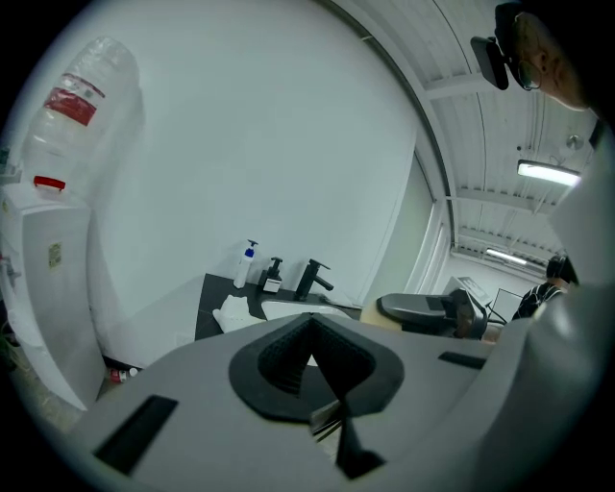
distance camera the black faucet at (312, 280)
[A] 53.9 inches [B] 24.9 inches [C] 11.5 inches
B
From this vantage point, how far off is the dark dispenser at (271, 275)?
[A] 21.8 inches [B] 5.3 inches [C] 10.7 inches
A
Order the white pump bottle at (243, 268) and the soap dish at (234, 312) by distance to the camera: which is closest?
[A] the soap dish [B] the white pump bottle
A
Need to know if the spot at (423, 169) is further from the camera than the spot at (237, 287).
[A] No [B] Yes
B
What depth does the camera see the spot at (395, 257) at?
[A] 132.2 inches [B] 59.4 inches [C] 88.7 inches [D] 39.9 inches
B
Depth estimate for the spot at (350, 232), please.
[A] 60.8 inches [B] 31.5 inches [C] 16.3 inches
B
